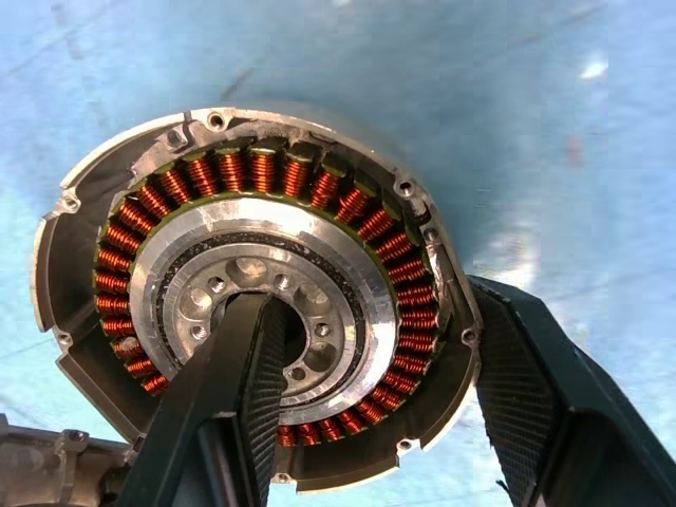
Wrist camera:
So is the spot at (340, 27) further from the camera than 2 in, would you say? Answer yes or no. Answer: yes
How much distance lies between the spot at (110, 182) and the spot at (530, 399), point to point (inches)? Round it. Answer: 4 in
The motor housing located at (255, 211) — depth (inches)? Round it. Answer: 3 in
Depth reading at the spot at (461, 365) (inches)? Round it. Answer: 4 in
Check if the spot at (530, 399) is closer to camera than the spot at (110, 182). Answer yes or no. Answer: yes
